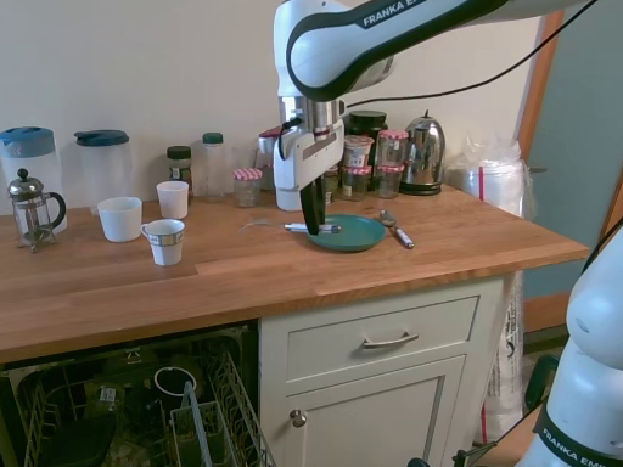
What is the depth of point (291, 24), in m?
0.65
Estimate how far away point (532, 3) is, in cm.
47.4
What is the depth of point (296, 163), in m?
0.68
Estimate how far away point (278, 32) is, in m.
0.67
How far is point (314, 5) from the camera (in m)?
0.64
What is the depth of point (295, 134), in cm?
68.7
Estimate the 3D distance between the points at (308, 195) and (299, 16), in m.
0.26
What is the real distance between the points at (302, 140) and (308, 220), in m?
0.15
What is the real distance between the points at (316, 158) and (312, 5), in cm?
21.0
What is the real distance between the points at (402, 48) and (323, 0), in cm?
18.1
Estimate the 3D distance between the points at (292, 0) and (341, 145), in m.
0.25
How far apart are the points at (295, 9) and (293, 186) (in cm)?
23.5
